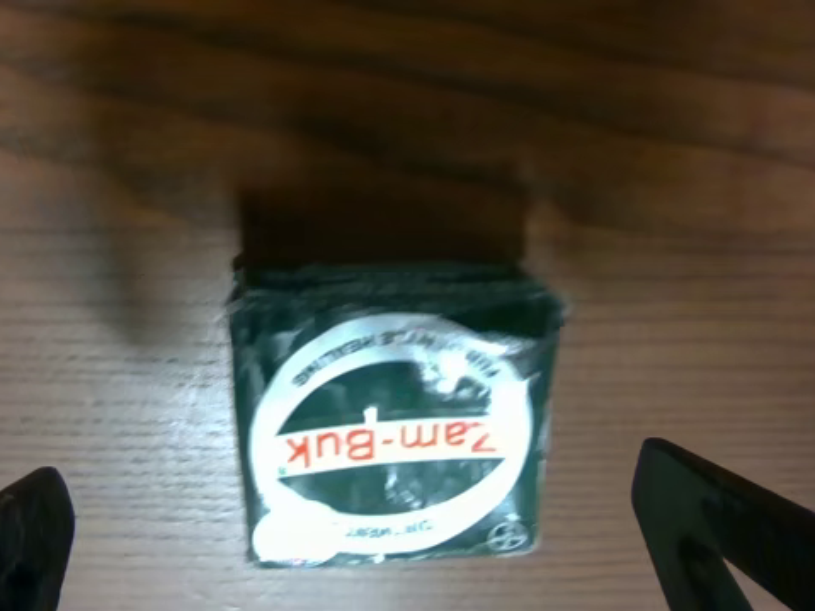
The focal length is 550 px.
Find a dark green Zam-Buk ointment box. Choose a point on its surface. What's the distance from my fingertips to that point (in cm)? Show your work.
Where the fingertips would meet: pixel (335, 507), depth ≈ 9.5 cm
Dark green Zam-Buk ointment box: pixel (393, 356), depth ≈ 10.3 cm
Ahead = object depth - fingertip depth = 10.3 - 9.5 = 0.8 cm
Right of the fingertips ≈ 1.1 cm
Down from the fingertips ≈ -2.5 cm
Straight-line distance = sqrt(ahead^2 + right^2 + down^2) = sqrt(0.8^2 + 1.1^2 + (-2.5)^2) = 2.8 cm
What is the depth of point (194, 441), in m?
0.13
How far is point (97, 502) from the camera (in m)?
0.14
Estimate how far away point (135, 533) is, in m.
0.14
